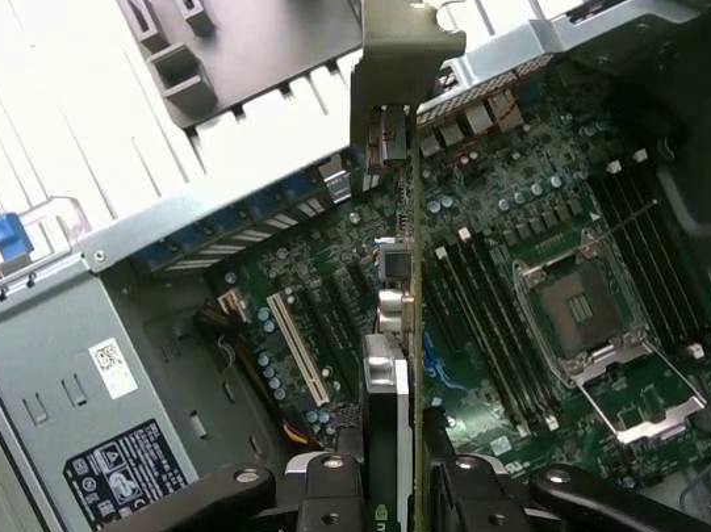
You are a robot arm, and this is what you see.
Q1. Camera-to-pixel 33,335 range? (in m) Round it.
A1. 0.23

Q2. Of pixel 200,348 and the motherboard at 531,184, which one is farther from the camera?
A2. motherboard at 531,184

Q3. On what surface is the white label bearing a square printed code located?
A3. The white label is on the grey metal panel of the case.

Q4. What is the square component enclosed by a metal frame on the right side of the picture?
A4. A processor socket

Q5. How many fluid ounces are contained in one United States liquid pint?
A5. One United States liquid pint contains 16 United States fluid ounces.

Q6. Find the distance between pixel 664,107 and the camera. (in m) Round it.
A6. 0.34

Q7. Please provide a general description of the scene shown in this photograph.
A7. The photograph shows the interior of an open computer case, with a large green circuit board mounted inside. In the foreground, a black gripper holds an expansion card with a metal bracket upright, so that it is seen edge-on. A bright white surface and a dark grey plastic part are visible in the upper left.

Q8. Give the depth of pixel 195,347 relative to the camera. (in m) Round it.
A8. 0.31

